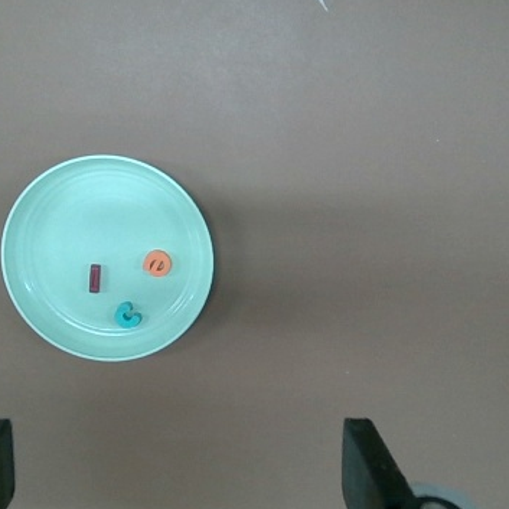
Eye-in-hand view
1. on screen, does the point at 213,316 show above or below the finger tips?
above
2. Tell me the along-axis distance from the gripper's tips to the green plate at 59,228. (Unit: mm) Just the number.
372
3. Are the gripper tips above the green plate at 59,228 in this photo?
no
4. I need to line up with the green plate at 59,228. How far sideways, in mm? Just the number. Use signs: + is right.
-138
